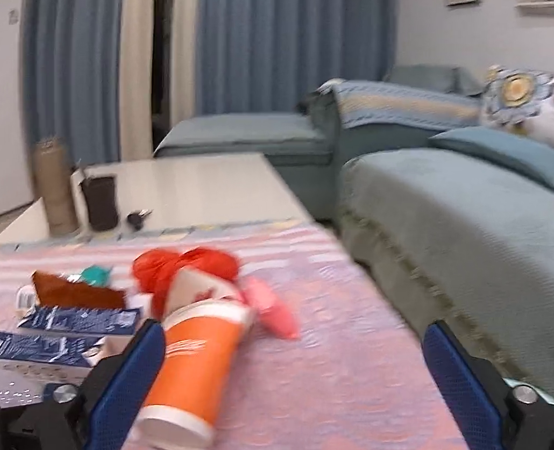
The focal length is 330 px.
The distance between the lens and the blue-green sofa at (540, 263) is 17 in.
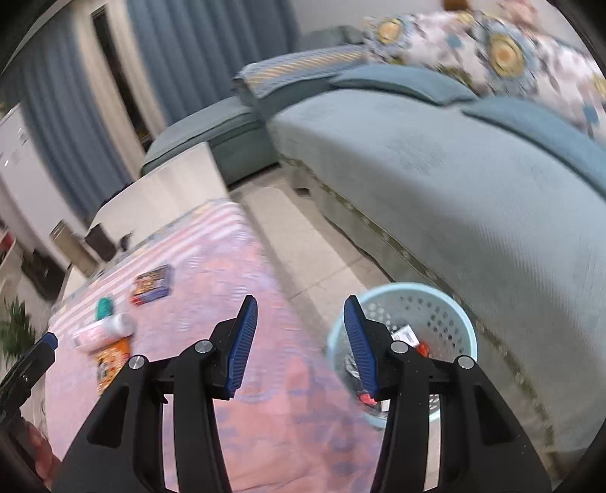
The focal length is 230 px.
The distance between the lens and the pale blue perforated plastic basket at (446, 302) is 14 in.
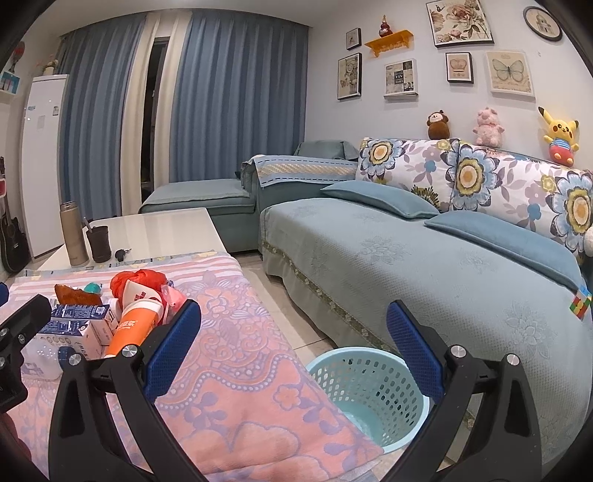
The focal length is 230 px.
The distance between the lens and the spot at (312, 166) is 52 in.
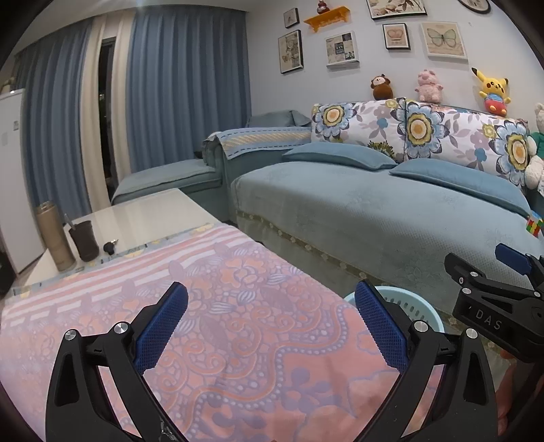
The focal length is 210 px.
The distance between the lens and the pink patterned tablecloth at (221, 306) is 11 in.
